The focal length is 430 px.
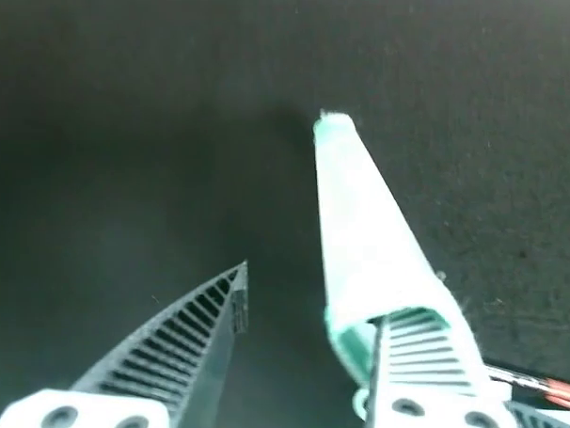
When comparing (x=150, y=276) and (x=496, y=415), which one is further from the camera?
(x=150, y=276)

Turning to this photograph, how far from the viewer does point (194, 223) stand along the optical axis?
11.92 inches

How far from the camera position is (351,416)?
11.26 inches

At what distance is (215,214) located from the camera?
0.304m

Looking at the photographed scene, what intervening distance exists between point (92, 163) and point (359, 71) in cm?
20.7

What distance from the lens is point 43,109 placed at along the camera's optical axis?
31.2 centimetres

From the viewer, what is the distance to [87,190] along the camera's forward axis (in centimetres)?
30.6

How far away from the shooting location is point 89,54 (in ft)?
1.041

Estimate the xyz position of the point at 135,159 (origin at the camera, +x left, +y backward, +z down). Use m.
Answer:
(0.108, -0.308, -0.039)

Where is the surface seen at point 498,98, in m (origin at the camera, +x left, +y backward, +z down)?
(-0.155, -0.313, -0.084)

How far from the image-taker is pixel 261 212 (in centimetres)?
30.5

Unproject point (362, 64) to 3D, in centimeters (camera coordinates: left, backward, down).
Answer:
(-5.8, -32.0, -11.2)

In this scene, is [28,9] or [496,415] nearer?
[496,415]

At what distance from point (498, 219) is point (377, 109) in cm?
11.4

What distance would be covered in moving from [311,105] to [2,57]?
236 mm

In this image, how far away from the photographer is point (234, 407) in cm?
28.7

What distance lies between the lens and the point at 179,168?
1.008ft

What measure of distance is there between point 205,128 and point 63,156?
10.4 cm

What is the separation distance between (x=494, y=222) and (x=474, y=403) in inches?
9.83
